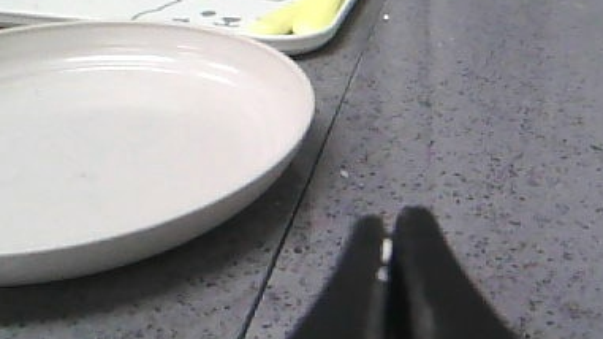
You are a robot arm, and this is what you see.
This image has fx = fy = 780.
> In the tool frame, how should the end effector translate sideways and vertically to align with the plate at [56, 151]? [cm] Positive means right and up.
[-14, -8]
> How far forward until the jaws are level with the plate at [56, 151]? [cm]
20
